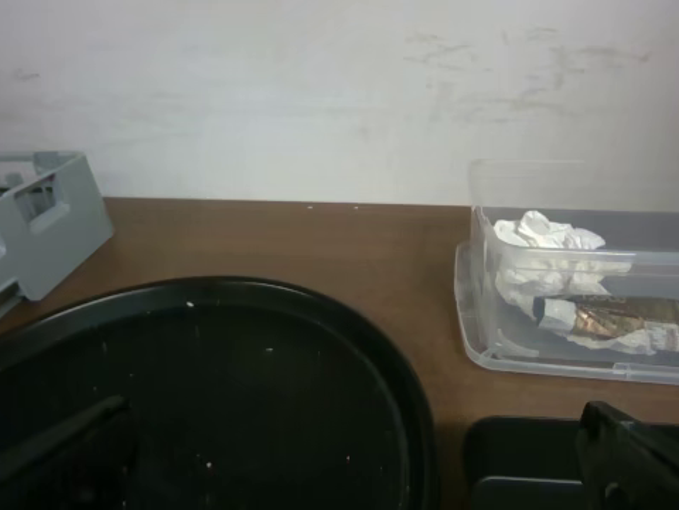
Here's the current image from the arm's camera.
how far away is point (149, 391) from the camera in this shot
33.7 centimeters
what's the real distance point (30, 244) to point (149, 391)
22.0 centimeters
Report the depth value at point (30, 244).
44.6 centimeters
